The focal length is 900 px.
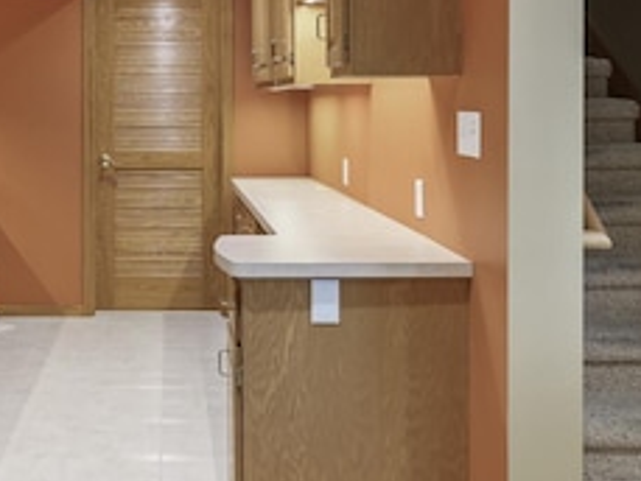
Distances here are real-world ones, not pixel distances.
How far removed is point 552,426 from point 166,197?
3.67 m

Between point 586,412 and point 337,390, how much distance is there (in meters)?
0.87

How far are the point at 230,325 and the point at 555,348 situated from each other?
38.2 inches

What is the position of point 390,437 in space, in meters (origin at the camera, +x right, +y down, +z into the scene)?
(0.18, 0.56, 2.83)

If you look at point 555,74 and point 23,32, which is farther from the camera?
point 23,32

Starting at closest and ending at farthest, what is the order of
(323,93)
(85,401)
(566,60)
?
1. (566,60)
2. (85,401)
3. (323,93)

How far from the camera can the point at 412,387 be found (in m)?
2.82

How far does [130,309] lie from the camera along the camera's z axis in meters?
5.83

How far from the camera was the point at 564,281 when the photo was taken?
2494mm

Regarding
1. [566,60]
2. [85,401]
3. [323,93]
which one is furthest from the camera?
[323,93]

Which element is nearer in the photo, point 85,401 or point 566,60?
point 566,60

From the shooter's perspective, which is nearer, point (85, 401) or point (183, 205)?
point (85, 401)

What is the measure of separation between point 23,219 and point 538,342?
393cm

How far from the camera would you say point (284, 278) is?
2.74 metres

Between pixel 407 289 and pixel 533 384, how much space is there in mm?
442

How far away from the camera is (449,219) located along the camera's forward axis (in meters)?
2.97

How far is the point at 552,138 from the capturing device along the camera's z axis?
7.97 ft

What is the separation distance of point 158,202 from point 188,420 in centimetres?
212

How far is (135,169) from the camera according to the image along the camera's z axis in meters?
5.71

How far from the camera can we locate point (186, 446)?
3680 millimetres

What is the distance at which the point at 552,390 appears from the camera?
8.31ft

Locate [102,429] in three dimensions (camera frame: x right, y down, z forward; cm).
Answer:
(-92, 78, 381)

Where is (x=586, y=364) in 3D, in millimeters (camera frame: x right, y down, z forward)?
(851, 392, 3285)
